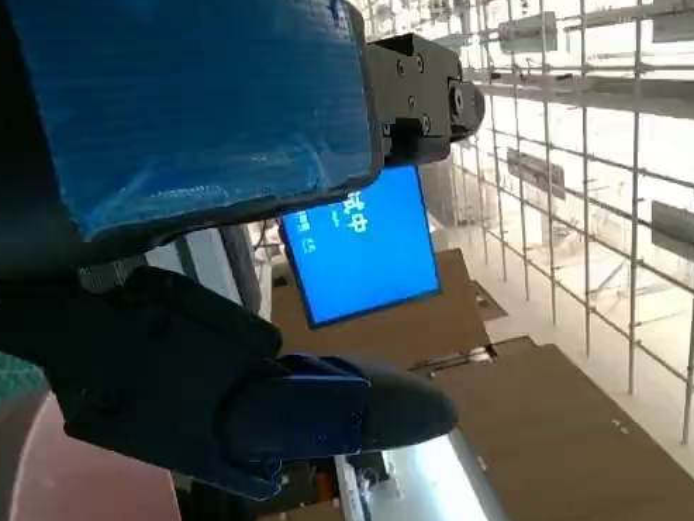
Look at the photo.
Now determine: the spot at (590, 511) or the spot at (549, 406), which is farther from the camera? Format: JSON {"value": "spot at (549, 406)"}
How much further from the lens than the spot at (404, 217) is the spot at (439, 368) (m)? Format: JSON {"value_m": 2.20}
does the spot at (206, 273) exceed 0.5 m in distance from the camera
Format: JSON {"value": true}
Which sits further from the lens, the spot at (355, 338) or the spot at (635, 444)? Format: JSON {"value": "spot at (355, 338)"}
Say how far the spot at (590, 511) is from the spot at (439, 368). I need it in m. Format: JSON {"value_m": 1.40}
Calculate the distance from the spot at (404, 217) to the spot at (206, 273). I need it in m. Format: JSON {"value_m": 0.49}
